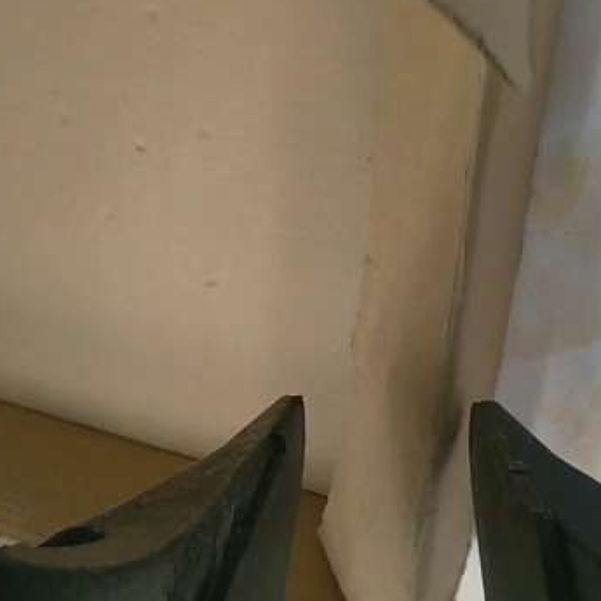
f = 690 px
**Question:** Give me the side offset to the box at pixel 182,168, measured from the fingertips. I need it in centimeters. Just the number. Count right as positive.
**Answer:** -6.2

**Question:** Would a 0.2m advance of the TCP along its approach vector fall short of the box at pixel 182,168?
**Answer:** no

